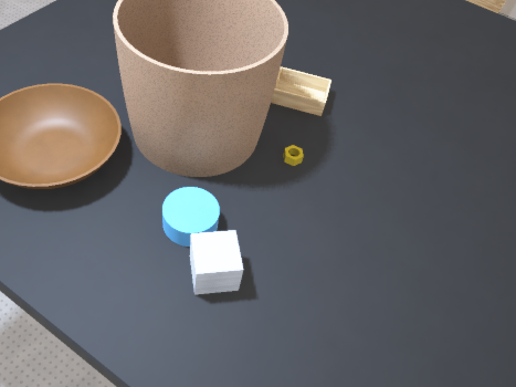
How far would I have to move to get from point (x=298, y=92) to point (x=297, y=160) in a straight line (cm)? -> 11.9cm.
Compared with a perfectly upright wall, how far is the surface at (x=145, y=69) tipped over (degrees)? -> 1°.
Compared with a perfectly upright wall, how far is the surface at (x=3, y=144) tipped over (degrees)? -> 54°.
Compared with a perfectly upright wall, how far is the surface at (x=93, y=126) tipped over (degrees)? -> 54°.
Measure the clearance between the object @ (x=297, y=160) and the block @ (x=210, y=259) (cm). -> 13.3cm.
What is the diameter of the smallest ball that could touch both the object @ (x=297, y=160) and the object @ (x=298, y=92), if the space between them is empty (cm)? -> 7.0cm.
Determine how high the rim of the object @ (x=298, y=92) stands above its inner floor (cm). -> 1.8cm.
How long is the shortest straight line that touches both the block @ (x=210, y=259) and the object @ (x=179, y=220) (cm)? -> 1.0cm.
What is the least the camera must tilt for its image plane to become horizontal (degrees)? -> 39°.
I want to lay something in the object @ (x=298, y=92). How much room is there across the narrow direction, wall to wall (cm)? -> 4.0cm.
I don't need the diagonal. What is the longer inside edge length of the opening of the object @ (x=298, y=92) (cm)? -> 6.0cm.
